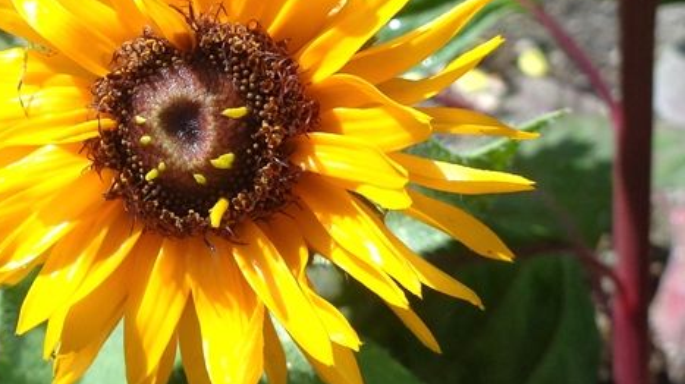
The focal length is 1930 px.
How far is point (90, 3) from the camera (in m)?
0.33
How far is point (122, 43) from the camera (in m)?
0.34
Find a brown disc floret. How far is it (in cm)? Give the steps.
Position in the image: (201, 126)
Opposite edges: (107, 197), (286, 53)
Apparent size = √((286 - 107)² + (197 - 53)²) = 230 px
Real size ≈ 4.1 cm
Distance from the camera = focal length × real size / apparent size = 1930 × 4.1 / 230 = 34.4 cm
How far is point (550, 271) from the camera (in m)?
0.44
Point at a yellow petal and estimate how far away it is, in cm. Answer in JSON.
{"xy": [226, 326], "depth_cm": 32.5}
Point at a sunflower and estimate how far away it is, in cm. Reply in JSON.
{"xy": [204, 123], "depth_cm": 34.5}
